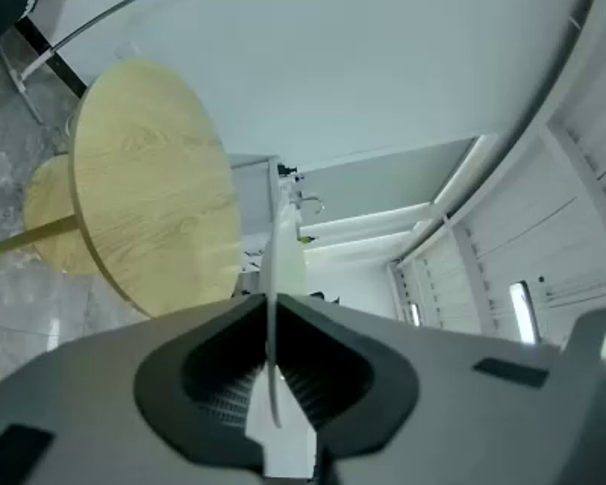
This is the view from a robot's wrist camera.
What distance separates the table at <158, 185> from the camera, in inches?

13.0 in.

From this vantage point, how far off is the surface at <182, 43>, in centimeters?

54.3 cm.

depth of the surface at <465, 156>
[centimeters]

186.4 cm.

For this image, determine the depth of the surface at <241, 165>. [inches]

50.0 in.

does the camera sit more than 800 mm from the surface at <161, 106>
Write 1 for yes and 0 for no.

0

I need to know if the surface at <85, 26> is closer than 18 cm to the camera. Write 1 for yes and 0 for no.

0

